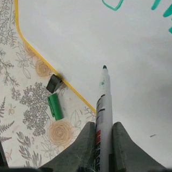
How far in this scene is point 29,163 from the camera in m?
0.384

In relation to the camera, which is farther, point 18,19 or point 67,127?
point 67,127

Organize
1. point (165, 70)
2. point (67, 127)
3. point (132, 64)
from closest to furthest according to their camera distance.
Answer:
point (165, 70), point (132, 64), point (67, 127)

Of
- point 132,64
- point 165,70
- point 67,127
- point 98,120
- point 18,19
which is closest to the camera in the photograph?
point 98,120

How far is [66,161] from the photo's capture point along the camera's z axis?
8.4 centimetres

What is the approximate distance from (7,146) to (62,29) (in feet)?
0.749

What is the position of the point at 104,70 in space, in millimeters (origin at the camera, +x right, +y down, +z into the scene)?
(15, -12, 179)

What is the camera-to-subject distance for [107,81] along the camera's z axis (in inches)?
6.51

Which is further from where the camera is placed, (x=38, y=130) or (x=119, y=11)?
(x=38, y=130)

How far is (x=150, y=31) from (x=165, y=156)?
152mm

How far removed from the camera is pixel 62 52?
30.5 centimetres

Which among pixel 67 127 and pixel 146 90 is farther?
pixel 67 127

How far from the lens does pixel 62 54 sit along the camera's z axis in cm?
31.0

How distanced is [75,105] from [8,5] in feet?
0.666

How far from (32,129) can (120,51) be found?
0.222 metres

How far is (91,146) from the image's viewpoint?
103mm

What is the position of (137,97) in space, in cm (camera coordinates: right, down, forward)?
(5.5, 1.3, 24.8)

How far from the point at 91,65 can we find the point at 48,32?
7.5cm

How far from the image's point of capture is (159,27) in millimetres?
185

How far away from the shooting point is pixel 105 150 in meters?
0.114

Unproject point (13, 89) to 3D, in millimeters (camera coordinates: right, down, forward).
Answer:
(-118, 6, 398)

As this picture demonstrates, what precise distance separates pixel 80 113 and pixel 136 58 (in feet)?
0.547

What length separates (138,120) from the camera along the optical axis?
266 millimetres
